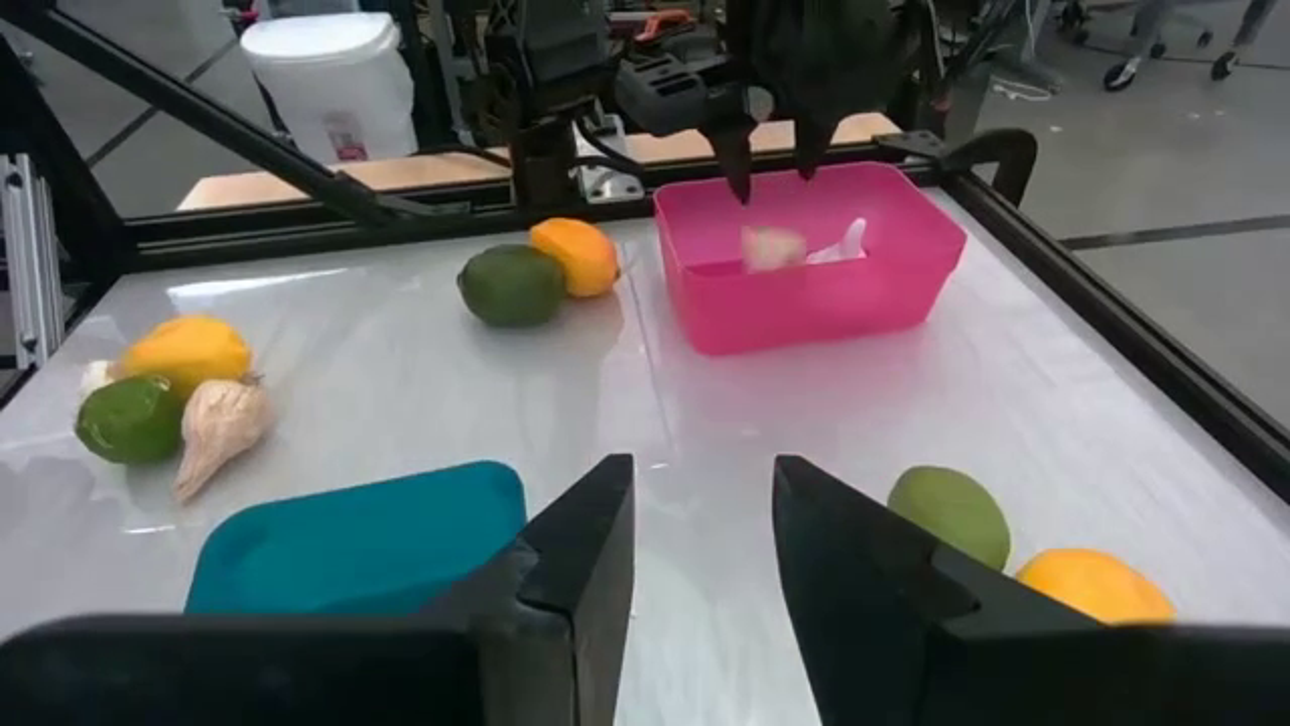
If I flick the garlic bulb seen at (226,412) sideways toward whichever left-or-right border of the image is farthest, does it go right or left? -> Right
If a printer prints this photo starting from its top edge, which of the garlic bulb or the yellow fruit seen at (571,240) gets printed first? -> The yellow fruit
If you traced a finger across the picture starting from its left side, would it hit the green fruit seen at (938,497) after the garlic bulb? -> Yes
In the OpenGL convention, where the camera looks down the negative z axis, which object has a z value nearer to zero, the yellow fruit seen at (571,240) or the green fruit seen at (938,497)? -> The green fruit
